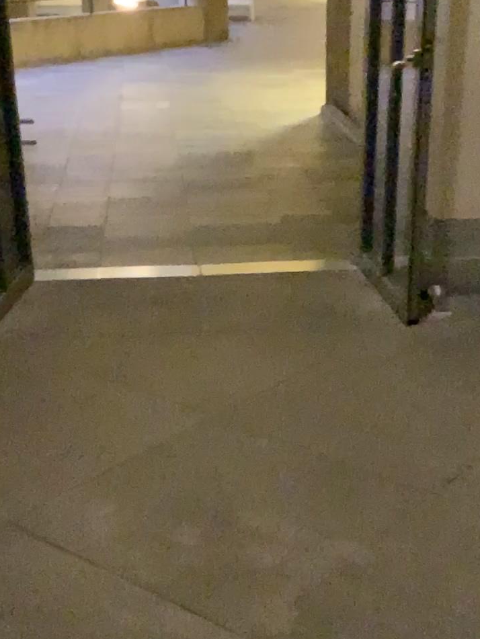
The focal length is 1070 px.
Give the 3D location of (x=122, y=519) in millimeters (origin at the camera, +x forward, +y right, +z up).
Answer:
(2907, -317, -541)

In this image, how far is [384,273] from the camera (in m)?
4.83

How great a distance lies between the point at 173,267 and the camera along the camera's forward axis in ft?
16.3

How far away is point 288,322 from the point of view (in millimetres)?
4305

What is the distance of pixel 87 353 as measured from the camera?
13.2 feet

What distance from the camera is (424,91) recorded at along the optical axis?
4.52 meters

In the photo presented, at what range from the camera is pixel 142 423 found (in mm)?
3458

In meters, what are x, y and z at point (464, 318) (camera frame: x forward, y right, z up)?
(4.32, 0.91, 0.01)

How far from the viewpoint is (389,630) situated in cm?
243

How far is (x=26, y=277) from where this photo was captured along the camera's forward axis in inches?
191

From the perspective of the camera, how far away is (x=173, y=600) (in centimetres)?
256

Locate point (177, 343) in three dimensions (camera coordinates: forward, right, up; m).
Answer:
(4.11, -0.24, -0.09)
